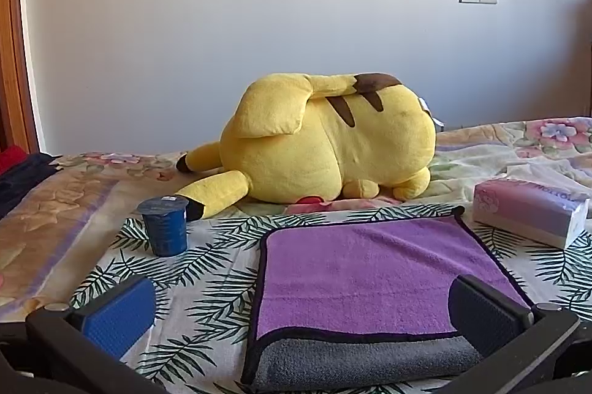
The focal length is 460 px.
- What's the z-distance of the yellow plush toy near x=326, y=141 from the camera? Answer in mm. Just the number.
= 761
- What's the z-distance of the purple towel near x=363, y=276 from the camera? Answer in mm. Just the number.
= 494
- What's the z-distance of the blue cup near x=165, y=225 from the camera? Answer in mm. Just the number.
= 550
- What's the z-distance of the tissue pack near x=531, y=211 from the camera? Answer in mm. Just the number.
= 542
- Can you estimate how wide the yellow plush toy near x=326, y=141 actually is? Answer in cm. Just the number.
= 20.7
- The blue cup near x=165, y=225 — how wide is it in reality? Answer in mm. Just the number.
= 51
